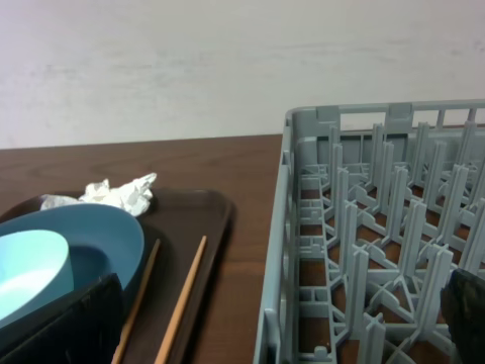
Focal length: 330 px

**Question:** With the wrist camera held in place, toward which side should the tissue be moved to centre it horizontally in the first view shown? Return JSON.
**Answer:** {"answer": "right"}

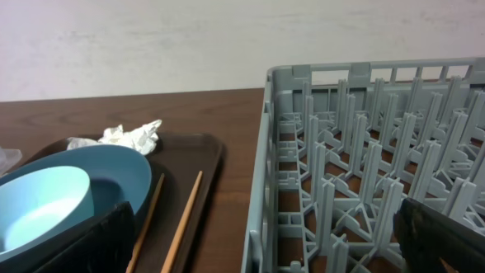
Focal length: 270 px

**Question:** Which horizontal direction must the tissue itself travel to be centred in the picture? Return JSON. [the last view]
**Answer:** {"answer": "right"}

